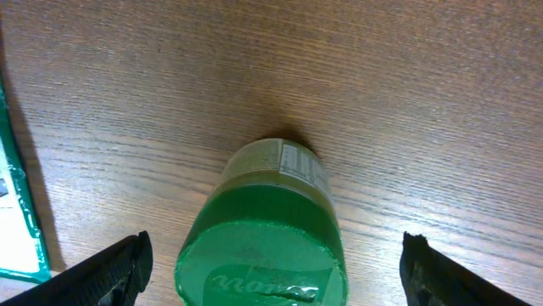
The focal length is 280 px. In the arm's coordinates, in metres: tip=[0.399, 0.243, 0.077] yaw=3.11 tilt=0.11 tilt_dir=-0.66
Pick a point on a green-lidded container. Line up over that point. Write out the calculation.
Green-lidded container: pixel (260, 258)
Spot straight below the gripper: (268, 253)
Offset right in the picture: about -0.002 m
Offset up in the picture: about -0.002 m
Picture right, in the arm's axes = (cos(yaw), sin(yaw)) = (cos(3.11), sin(3.11)) = (-1.000, 0.032)
Picture up, in the arm's axes = (-sin(yaw), cos(yaw)) = (-0.032, -1.000)
Move = offset right * picture right + offset up * picture up = -0.002 * (-1.000, 0.032) + (-0.002) * (-0.032, -1.000) = (0.002, 0.002) m
New position = tip + move = (0.399, 0.243) + (0.002, 0.002) = (0.401, 0.245) m
Distance to move = sqrt(0.002^2 + 0.002^2) = 0.003 m
Lined up before moving (within 0.02 m)? 0.003 < 0.02, so yes
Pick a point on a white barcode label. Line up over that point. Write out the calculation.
White barcode label: pixel (300, 166)
Spot straight below the gripper: (268, 253)
Offset right in the picture: about 0.012 m
Offset up in the picture: about 0.014 m
Picture right, in the arm's axes = (cos(yaw), sin(yaw)) = (cos(3.11), sin(3.11)) = (-1.000, 0.032)
Picture up, in the arm's axes = (-sin(yaw), cos(yaw)) = (-0.032, -1.000)
Move = offset right * picture right + offset up * picture up = 0.012 * (-1.000, 0.032) + 0.014 * (-0.032, -1.000) = (-0.012, -0.014) m
New position = tip + move = (0.399, 0.243) + (-0.012, -0.014) = (0.387, 0.229) m
Distance to move = sqrt((-0.012)^2 + (-0.014)^2) = 0.018 m
Lined up before moving (within 0.02 m)? 0.018 < 0.02, so yes
